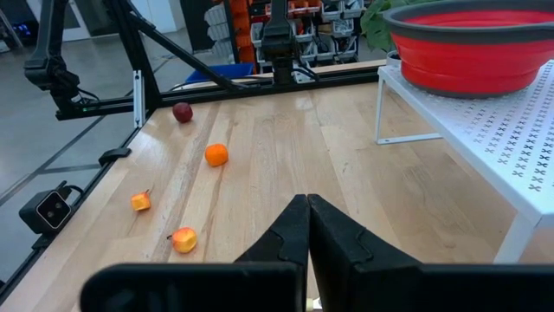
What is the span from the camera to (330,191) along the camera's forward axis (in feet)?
1.352

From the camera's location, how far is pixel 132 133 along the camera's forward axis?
65.4 centimetres

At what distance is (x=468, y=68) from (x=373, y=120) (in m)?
0.301

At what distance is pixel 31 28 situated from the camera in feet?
15.160

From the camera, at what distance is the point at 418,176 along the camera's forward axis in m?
0.419

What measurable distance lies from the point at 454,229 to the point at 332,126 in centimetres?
30.2

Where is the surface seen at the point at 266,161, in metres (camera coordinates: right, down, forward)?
(-0.022, 0.007, 0.497)

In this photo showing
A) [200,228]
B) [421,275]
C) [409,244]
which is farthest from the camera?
[200,228]

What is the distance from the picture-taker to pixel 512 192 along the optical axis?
0.638ft

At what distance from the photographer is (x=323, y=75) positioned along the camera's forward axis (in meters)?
0.782

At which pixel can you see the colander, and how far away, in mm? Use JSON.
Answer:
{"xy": [472, 45], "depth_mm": 255}

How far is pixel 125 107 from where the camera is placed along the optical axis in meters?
0.766

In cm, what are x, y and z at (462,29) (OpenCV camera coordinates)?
(16.5, -11.5, 24.8)

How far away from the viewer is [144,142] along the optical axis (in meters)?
0.611

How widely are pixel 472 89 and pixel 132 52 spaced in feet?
2.337

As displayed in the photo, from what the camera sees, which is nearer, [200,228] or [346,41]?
[200,228]

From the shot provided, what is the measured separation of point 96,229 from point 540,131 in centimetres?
53.4

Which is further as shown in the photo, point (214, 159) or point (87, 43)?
point (87, 43)
